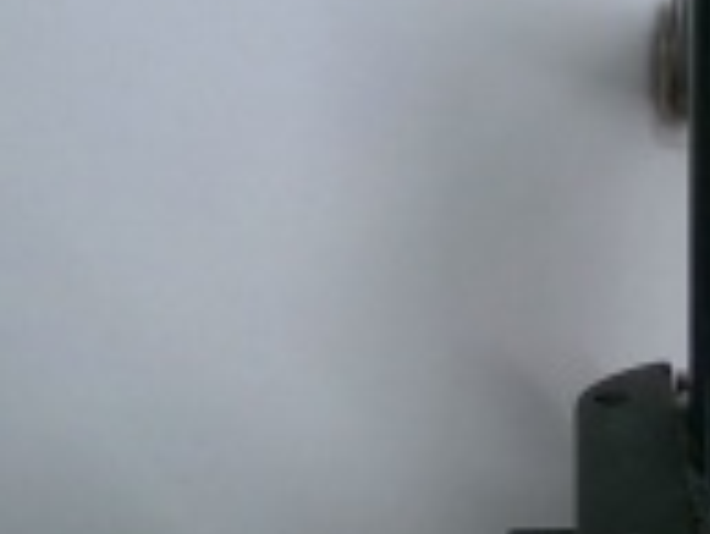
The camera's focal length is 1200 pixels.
Can you tell how far the white lid near (222, 289) is from the camera, in millimeters?
Answer: 158 millimeters.
the depth at the surface at (459, 509), in millimeters?
Answer: 152 millimeters.
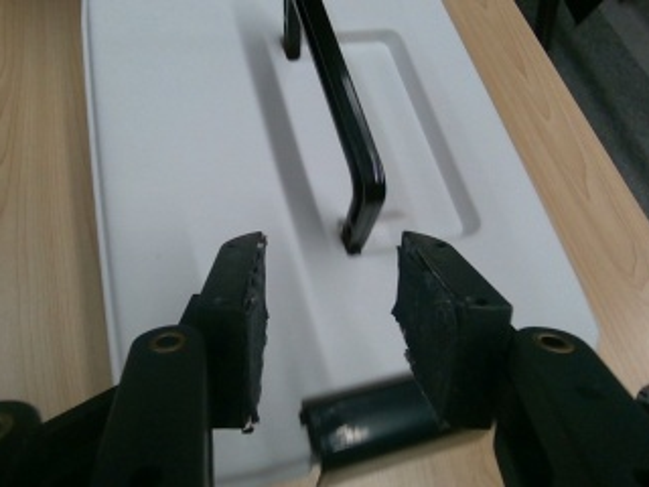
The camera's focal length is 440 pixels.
Can you tell how far the black latch near (364, 416) is from the camera, in millimeters?
Answer: 145 millimeters.
the depth at the surface at (558, 67), in millimeters?
Answer: 1388 millimeters.
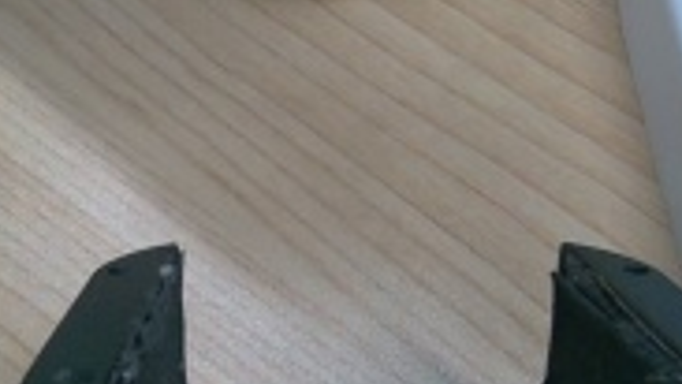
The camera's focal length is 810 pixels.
Can you tell how far the surface at (650, 154) is from the camera, in millimeters?
Answer: 152 millimeters.
the depth at the surface at (236, 72), in millimeters?
Answer: 157 millimeters.
